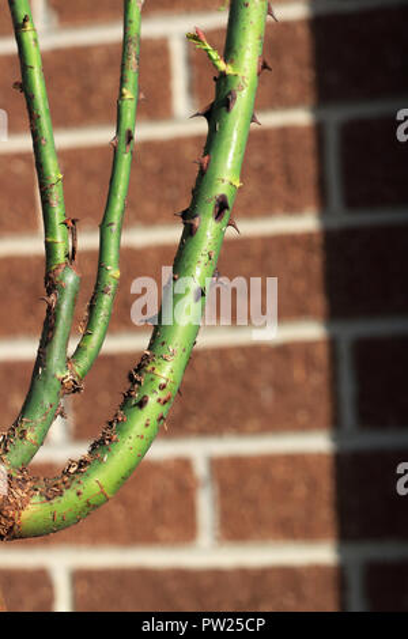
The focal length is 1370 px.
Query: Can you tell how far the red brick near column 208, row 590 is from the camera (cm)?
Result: 102.5 cm
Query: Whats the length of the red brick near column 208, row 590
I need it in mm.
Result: 198 mm
